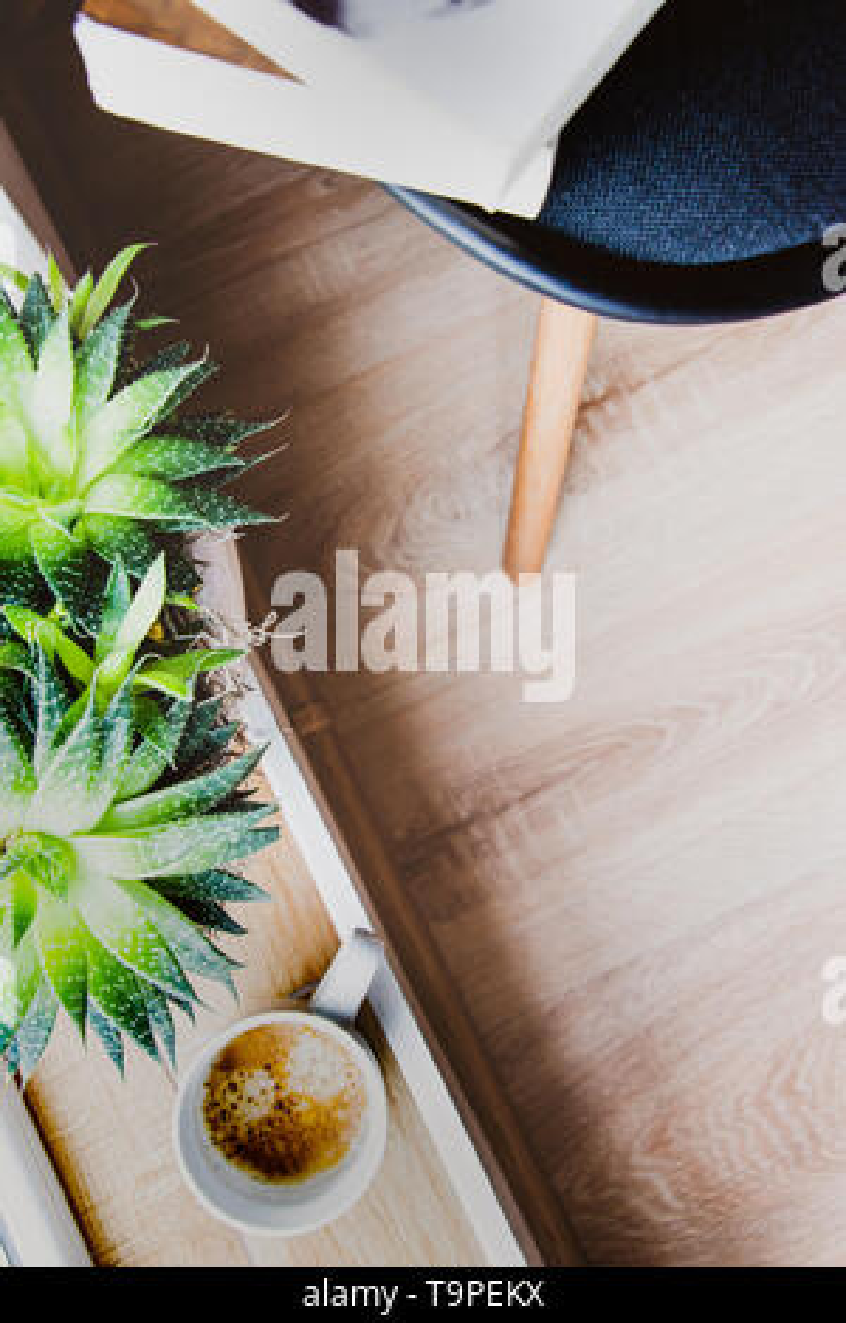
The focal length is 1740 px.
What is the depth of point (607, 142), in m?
0.647
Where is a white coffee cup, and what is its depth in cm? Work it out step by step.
Position in the image: (322, 1186)
Edge pixels: (238, 1228), (370, 935)
Apparent size = sqrt((370 - 238)**2 + (1228 - 935)**2) = 321 px
Actual size ~ 12.4 cm
Depth = focal length * actual size / apparent size = 1740 * 12.4 / 321 = 67.2 cm
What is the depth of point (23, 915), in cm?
58.8
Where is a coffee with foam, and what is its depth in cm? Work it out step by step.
Position in the image: (283, 1104)
Edge pixels: (207, 1132), (359, 1073)
Apparent size = sqrt((359 - 207)**2 + (1132 - 1073)**2) = 163 px
Actual size ~ 6.4 cm
Depth = focal length * actual size / apparent size = 1740 * 6.4 / 163 = 68.3 cm
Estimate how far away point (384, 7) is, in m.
0.580
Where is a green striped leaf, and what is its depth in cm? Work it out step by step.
Position in the image: (176, 847)
Edge pixels: (83, 858), (277, 833)
Apparent size = sqrt((277 - 83)**2 + (858 - 833)**2) = 196 px
Actual size ~ 6.7 cm
Depth = focal length * actual size / apparent size = 1740 * 6.7 / 196 = 59.5 cm
